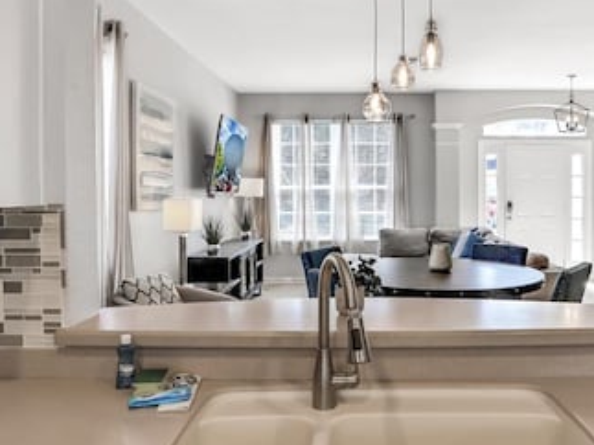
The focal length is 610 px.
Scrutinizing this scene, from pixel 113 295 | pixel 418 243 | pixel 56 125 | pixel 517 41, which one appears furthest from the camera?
pixel 418 243

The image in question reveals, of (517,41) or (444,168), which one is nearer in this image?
(517,41)

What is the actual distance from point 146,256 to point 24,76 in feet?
10.9

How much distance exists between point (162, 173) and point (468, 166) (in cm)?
414

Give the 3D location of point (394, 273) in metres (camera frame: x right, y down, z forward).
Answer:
(0.62, 0.31, 3.82)

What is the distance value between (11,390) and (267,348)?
0.59 meters

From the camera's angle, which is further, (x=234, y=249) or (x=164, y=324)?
(x=234, y=249)

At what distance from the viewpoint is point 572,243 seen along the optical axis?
7699 millimetres

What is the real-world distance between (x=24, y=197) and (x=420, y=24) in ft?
12.6

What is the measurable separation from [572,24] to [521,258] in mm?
1891

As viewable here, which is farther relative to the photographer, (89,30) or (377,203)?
(377,203)

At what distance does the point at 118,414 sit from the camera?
1323 millimetres

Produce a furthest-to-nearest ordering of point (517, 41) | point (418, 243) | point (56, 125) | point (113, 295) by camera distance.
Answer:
point (418, 243)
point (517, 41)
point (113, 295)
point (56, 125)

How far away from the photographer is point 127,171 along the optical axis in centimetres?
414

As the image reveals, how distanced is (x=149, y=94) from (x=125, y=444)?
372cm

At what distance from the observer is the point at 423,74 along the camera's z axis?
6518 mm

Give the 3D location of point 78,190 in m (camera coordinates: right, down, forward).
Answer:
(-0.54, -0.08, 1.58)

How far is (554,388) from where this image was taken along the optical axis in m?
1.40

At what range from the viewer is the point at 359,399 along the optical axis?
140 centimetres

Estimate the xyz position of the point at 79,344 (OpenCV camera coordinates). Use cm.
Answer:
(-52, 29, 154)

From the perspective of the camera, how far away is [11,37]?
53.1 inches

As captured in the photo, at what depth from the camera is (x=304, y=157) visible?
785cm

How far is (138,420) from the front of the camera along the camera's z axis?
1.29 meters
